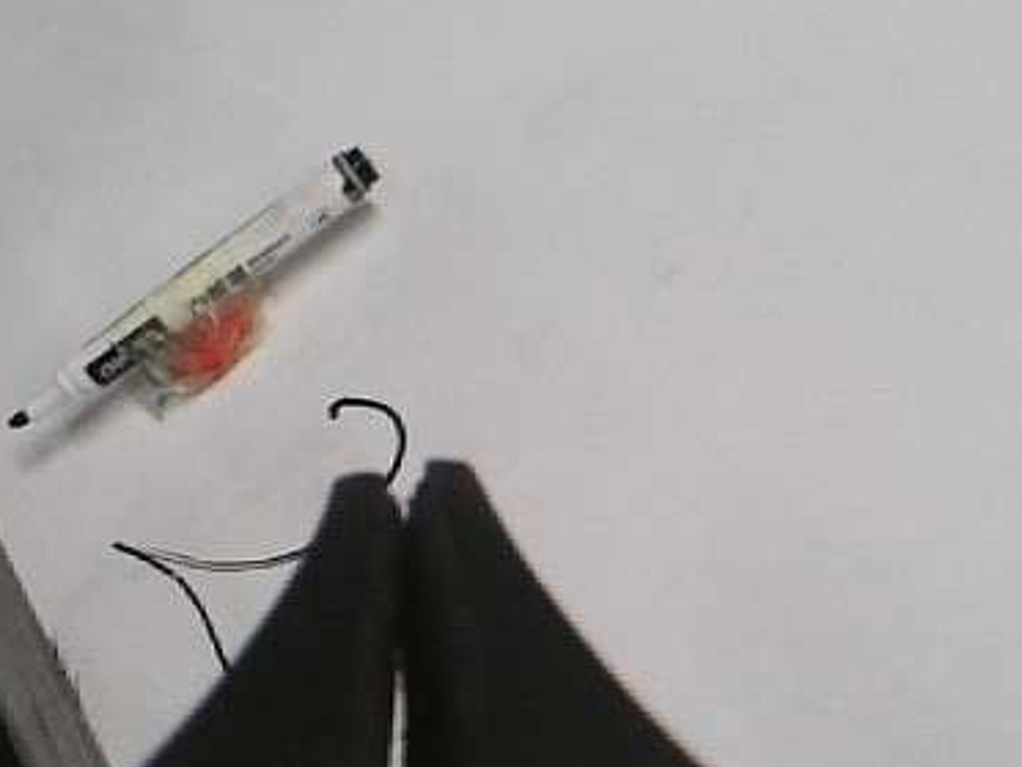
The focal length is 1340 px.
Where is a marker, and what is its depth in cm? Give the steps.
Pixel: (314, 204)
Opposite edges: (11, 427), (372, 162)
Size in the image = √((372 - 11)² + (427 - 162)²) = 448 px
Physical size ≈ 13.9 cm
Depth = focal length × physical size / size in the image = 1340 × 13.9 / 448 = 41.6 cm
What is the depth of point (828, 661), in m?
0.288
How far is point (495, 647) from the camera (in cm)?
8.4
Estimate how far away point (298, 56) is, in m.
0.484
